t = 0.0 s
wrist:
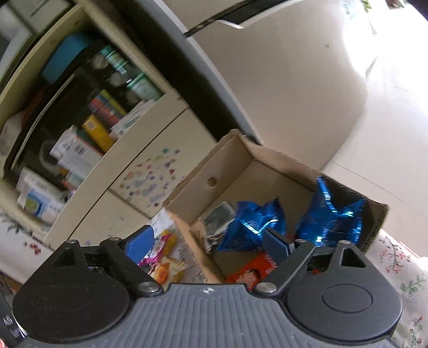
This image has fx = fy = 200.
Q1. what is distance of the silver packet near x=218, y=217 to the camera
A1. roughly 0.318 metres

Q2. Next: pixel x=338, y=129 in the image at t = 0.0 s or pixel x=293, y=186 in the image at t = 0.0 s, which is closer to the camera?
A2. pixel x=293, y=186 in the image at t = 0.0 s

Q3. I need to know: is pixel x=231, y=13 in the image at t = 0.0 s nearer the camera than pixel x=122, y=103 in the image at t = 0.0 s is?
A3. yes

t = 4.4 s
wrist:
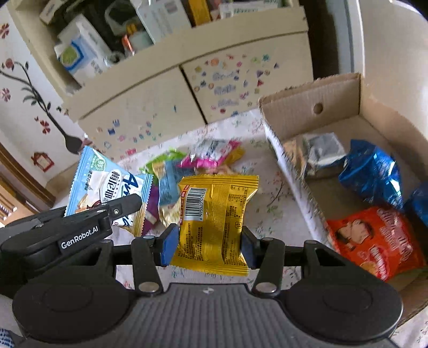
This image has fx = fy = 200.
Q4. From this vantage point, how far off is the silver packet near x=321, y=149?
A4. roughly 0.214 metres

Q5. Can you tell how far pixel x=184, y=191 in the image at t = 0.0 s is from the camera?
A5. roughly 0.354 metres

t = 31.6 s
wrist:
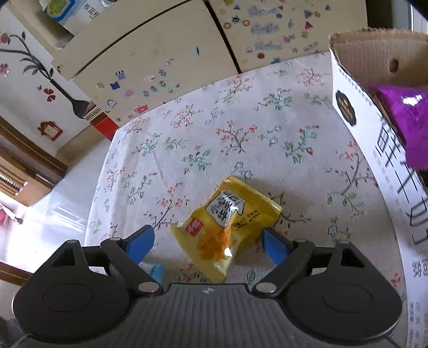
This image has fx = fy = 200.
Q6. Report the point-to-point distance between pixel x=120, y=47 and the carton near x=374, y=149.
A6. roughly 0.345 metres

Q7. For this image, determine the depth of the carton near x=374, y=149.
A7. roughly 0.116 metres

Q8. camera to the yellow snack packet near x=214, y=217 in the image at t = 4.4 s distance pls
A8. roughly 0.135 metres

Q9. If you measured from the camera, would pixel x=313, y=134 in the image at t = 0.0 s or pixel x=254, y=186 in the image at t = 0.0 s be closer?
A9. pixel x=254, y=186 in the image at t = 0.0 s

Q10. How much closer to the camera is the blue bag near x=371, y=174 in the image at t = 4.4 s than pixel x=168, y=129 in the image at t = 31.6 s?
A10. 0.145 metres

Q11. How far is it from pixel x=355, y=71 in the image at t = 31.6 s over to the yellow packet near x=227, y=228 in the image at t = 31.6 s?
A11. roughly 0.195 metres

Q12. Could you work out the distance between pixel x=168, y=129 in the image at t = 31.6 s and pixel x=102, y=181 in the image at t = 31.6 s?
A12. roughly 0.144 metres

